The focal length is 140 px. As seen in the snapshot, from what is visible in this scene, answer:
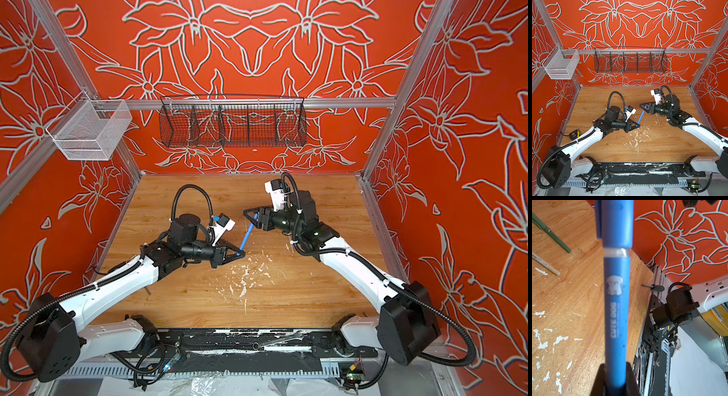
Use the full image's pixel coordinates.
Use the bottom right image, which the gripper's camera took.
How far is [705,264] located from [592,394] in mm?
720

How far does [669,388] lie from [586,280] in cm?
35.3

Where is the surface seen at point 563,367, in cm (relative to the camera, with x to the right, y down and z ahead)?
(-11.9, 11.6, 24.8)

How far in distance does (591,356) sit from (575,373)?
4.4 cm

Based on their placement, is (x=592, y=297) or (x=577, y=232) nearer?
(x=592, y=297)

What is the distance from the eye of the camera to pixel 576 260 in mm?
369

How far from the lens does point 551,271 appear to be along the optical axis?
0.300 metres

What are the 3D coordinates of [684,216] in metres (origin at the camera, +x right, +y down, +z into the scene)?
(0.208, -0.300, 0.574)

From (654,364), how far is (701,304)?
0.193m

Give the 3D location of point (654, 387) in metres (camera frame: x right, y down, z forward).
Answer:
(0.059, 0.208, 0.383)

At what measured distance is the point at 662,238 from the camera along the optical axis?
2.110ft

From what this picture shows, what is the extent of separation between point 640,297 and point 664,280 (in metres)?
0.250

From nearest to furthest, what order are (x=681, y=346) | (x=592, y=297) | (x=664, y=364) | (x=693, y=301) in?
(x=592, y=297) < (x=693, y=301) < (x=664, y=364) < (x=681, y=346)

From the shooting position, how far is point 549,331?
254 mm

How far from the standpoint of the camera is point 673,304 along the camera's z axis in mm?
417

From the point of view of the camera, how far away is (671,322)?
45.3 cm

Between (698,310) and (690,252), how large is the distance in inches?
13.97

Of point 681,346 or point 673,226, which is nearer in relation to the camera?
point 681,346

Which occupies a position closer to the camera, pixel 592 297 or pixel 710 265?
pixel 592 297

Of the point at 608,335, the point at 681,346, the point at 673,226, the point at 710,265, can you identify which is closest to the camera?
the point at 608,335

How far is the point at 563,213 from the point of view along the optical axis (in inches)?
16.09

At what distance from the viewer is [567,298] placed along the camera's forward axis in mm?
307

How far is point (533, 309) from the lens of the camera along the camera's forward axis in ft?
0.814
